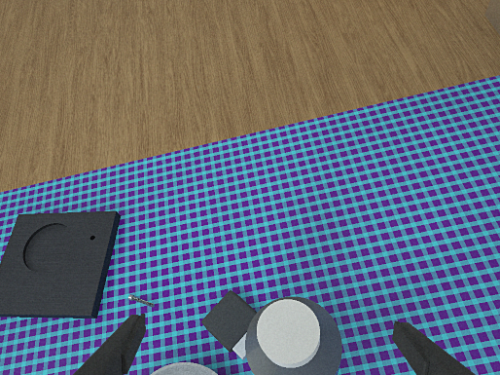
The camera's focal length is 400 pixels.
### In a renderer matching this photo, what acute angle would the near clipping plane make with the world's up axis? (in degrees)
57°

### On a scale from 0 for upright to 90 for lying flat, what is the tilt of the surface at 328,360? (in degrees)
32°

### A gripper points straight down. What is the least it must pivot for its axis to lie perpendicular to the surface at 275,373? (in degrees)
58°

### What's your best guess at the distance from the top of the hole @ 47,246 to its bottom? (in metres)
0.003 metres

